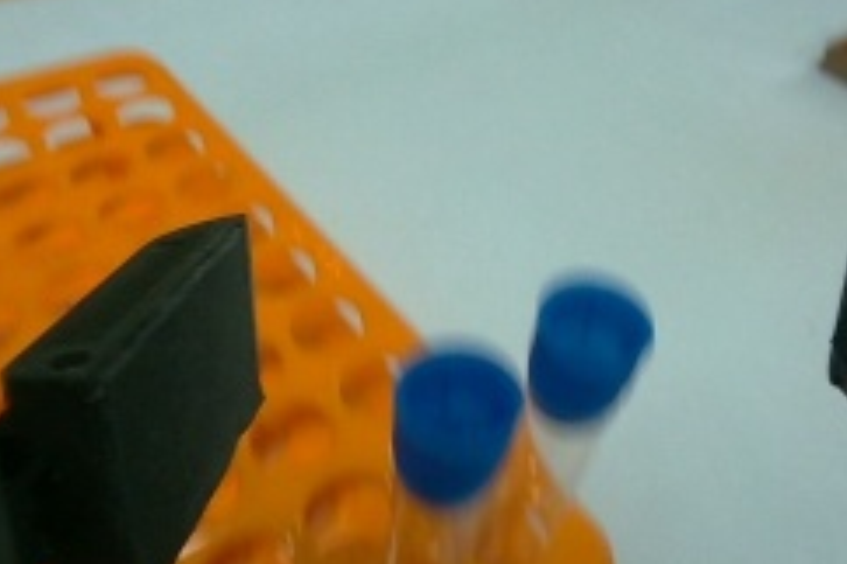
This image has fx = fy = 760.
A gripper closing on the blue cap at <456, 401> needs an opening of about 1.4 cm.
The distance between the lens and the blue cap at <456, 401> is 9.4 cm.
